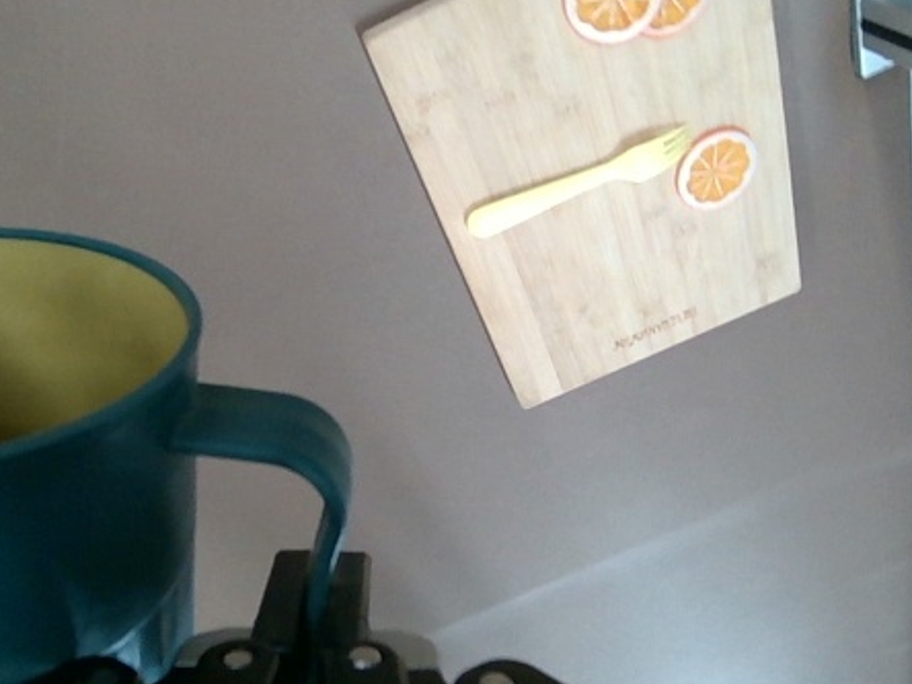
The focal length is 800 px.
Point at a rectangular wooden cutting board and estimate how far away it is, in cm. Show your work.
Pixel: (508, 103)
Edges: (438, 213), (777, 66)
Span in pixels = sqrt((777 - 438)^2 + (213 - 66)^2) = 369 px
Physical span ≈ 23.8 cm
Distance = focal length * physical span / span in pixels = 800 * 23.8 / 369 = 51.6 cm
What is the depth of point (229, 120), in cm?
49.0
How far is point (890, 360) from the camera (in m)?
0.711
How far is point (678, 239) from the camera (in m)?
0.578
